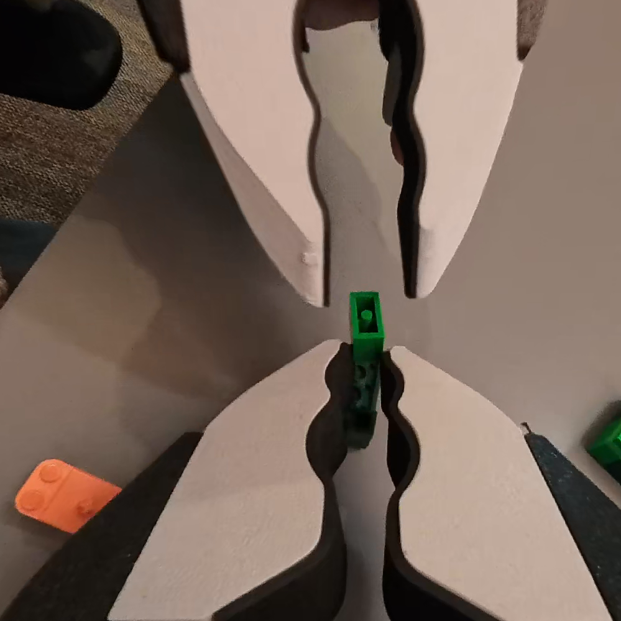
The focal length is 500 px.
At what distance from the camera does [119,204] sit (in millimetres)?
203

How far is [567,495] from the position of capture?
0.074 metres

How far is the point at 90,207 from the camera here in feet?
0.661

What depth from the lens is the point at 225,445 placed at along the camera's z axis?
9.1 cm

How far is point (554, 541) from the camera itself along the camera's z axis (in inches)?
2.58

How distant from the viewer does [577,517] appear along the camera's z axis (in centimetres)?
6.9

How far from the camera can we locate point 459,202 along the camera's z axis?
0.388ft

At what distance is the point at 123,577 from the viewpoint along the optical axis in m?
0.066

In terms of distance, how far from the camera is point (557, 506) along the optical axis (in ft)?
0.235
